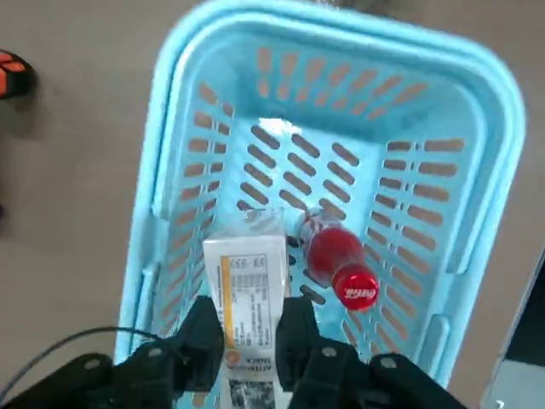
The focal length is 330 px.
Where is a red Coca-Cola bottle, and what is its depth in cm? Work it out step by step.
Location: (332, 249)
Endpoints: (318, 283), (358, 239)
Apparent span = sqrt((358 - 318)^2 + (283 - 239)^2) = 59 px
Actual span: about 4.8 cm
Depth = focal length * actual span / apparent span = 330 * 4.8 / 59 = 26.8 cm
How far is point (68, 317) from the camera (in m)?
0.412
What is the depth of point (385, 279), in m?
0.316
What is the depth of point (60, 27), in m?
0.356
